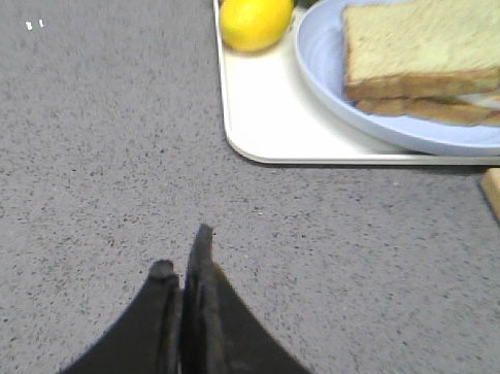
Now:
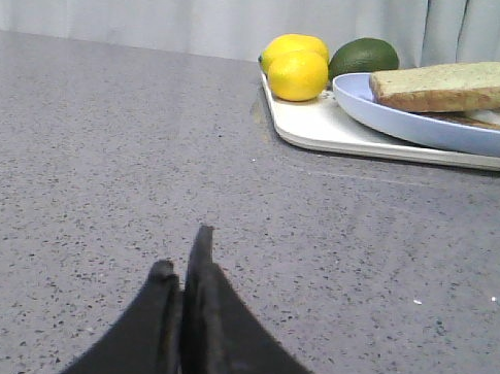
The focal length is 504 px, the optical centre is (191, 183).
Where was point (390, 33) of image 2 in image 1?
out of view
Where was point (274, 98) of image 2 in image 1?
[227, 50]
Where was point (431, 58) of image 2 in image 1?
out of view
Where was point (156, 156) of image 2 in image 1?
[87, 216]
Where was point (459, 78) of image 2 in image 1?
[444, 40]
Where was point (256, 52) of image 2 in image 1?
out of view
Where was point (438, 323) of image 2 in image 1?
out of view
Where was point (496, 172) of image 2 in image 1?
[471, 167]
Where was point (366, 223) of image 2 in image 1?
[315, 313]
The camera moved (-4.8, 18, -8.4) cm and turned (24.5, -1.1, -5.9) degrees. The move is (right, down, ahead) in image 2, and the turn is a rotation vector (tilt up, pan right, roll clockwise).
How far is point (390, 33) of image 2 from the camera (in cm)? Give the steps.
In image 1: out of view, so can't triangulate
Depth ≈ 75.0 cm
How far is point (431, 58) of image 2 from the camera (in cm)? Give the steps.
In image 1: out of view, so can't triangulate
Depth ≈ 75.8 cm
